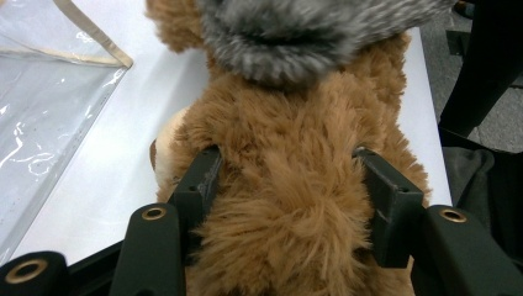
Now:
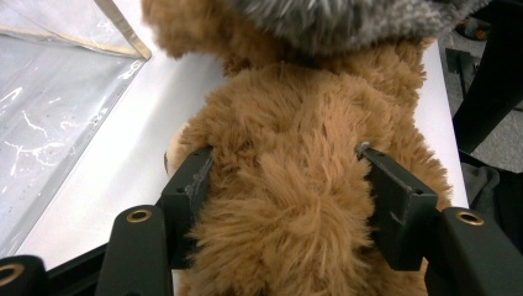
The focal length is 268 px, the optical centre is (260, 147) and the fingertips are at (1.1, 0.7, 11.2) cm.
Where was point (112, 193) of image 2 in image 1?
[98, 200]
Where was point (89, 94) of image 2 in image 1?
[74, 105]
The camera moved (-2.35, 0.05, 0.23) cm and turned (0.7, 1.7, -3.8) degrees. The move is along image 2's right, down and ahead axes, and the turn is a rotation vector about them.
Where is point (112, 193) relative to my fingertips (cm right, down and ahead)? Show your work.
Same point in image 1: (98, 200)
Lens distortion: small
Without the rotation = (98, 200) rotated by (-0.7, -1.7, 3.8) degrees = (83, 193)
Shift in x = 83 - 112 = -29 px
Pixels from centre = 83 - 260 = -177 px
Depth = (focal length * move right - pixels from centre * move ahead) / shift = (268 * (-2.35) - (-177) * 0.23) / (-29) = (-629.8 - (-40.71)) / (-29) = -589.09 / (-29) = 20.3 cm
Right of the camera = (x - centre x) * depth / focal length = (112 - 260) * 20.3 / 268 = -11.2 cm
Down from the camera = (y - centre y) * depth / focal length = (193 - 147) * 20.3 / 268 = 3.5 cm
From the fingertips = (right, down, depth) - fingertips = (-11.2, 3.5, 20.3) - (1.1, 0.7, 11.2) = (-12.3, 2.8, 9.1) cm
Is that point where the fingertips would close? no
